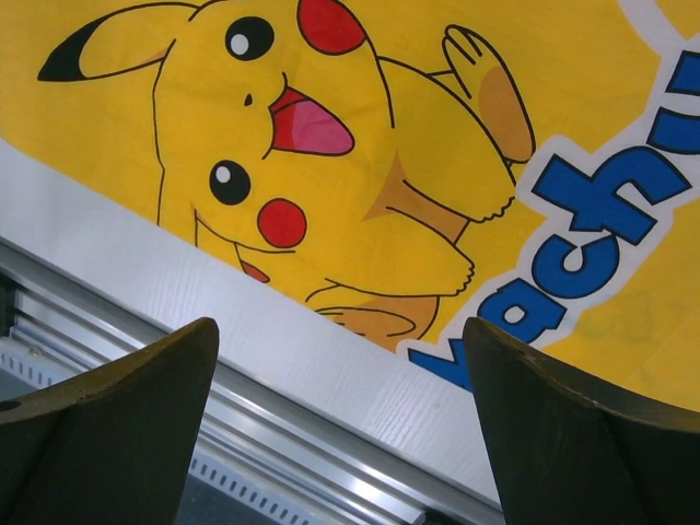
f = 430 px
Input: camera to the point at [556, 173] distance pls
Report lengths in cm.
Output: 22.6 cm.
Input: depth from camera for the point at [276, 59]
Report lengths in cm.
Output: 23.9 cm.
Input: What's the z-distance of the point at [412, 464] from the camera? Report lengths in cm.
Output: 34.4 cm.
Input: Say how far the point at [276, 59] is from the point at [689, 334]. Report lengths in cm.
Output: 28.2 cm.
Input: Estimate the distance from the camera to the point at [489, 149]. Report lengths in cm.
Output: 22.9 cm.
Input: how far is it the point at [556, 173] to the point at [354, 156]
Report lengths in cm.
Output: 11.0 cm.
